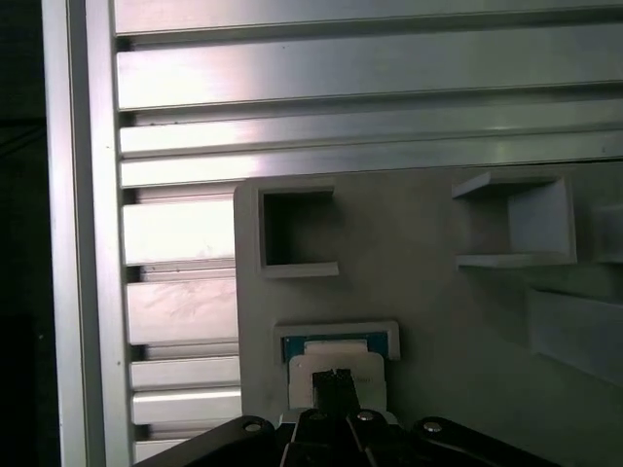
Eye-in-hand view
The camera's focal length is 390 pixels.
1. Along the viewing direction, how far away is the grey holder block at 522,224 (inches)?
That's 7.0 in.
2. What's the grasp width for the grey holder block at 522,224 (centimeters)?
My estimate is 4.7 cm.
